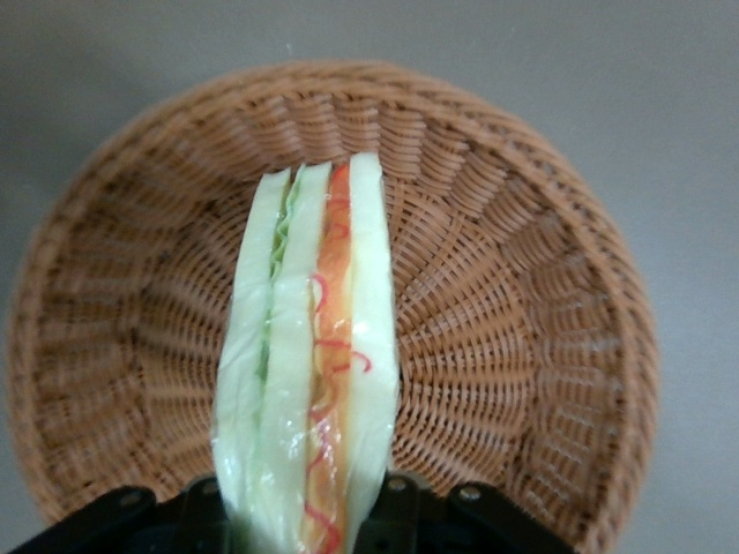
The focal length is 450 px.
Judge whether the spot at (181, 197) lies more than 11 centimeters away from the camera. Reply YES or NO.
YES

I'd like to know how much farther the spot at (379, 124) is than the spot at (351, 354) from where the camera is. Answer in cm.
by 7.1 centimeters

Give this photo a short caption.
Gripper holding a sandwich over a wicker basket

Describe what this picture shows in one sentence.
A black gripper holds a wrapped sandwich with white bread and green and orange-red fillings over a round brown wicker basket on a plain grey surface.

